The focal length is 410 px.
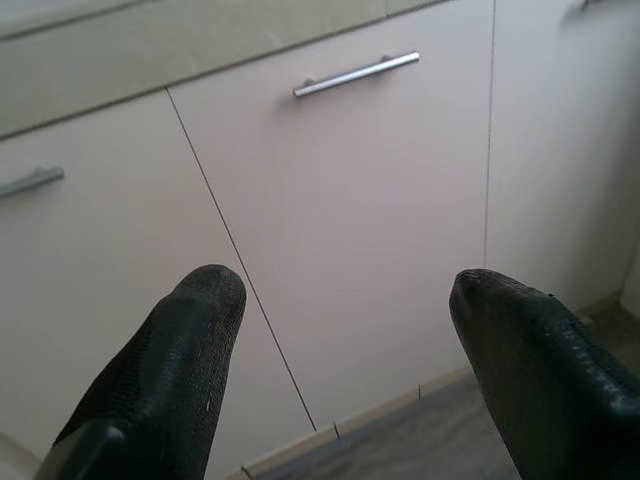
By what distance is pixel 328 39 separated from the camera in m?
0.412

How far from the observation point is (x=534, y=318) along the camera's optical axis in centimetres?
6.9

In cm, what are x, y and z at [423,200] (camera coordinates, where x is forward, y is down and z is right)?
(58.2, -5.8, 14.7)

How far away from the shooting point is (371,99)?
465mm

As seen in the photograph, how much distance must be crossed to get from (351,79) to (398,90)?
0.072m

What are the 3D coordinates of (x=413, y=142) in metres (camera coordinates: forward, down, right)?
(0.519, -0.126, 0.118)

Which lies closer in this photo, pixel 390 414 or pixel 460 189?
pixel 460 189

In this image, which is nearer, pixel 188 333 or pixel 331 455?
pixel 188 333

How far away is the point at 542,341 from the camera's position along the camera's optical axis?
0.217ft

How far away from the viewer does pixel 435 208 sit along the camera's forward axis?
1.963ft

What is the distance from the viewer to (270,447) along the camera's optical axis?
33.60 inches

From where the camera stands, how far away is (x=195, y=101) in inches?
15.99

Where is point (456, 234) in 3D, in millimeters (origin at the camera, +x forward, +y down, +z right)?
(647, -11, 216)

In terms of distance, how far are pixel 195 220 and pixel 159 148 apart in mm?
96

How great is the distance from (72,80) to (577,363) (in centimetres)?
42.8

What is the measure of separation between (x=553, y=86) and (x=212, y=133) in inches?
17.82

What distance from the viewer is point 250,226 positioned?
51.2 centimetres

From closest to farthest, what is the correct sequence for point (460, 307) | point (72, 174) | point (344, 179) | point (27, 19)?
point (460, 307)
point (27, 19)
point (72, 174)
point (344, 179)

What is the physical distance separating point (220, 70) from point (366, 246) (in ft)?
1.029

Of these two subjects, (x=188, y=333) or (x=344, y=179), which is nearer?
(x=188, y=333)

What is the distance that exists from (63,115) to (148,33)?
11.0 centimetres

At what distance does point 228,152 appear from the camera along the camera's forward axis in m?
0.447

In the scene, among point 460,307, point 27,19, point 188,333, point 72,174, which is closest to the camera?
point 188,333
